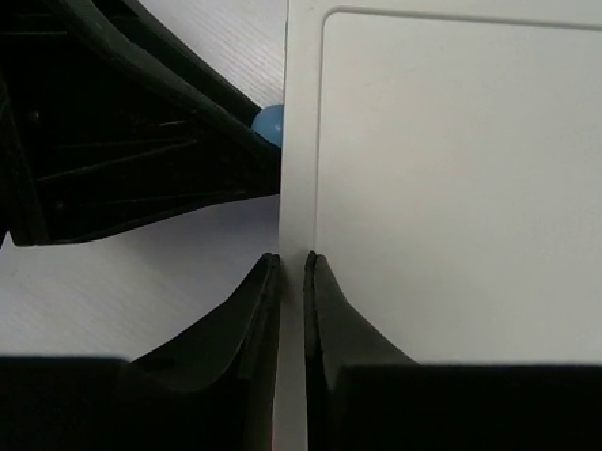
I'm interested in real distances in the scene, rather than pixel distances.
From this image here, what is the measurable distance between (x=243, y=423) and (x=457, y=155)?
101 mm

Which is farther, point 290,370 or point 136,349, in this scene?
point 136,349

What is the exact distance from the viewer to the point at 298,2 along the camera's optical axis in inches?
5.62

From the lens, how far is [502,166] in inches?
5.86

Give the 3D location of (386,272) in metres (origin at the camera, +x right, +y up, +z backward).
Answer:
(0.024, -0.013, -0.149)

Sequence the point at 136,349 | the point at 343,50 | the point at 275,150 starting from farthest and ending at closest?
the point at 136,349
the point at 275,150
the point at 343,50

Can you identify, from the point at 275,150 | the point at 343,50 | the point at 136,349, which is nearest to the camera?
the point at 343,50

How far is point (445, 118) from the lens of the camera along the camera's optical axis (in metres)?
0.147

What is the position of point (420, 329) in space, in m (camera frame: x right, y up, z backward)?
(0.034, -0.029, -0.150)

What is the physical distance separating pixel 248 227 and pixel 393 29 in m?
0.176

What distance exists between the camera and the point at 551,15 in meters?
0.146

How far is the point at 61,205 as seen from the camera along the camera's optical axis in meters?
0.159

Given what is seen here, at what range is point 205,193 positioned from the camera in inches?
6.86

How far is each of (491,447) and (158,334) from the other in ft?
0.959

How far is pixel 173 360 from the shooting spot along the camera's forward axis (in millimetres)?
76

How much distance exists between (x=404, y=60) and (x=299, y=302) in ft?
0.240

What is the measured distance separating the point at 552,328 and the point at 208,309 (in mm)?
198

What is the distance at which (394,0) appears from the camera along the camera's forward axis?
5.68 inches

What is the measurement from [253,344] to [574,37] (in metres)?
0.128

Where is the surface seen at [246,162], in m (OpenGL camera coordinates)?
(-0.017, 0.020, -0.171)

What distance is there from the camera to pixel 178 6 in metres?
0.294

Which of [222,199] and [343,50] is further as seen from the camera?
[222,199]

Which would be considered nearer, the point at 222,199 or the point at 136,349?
the point at 222,199
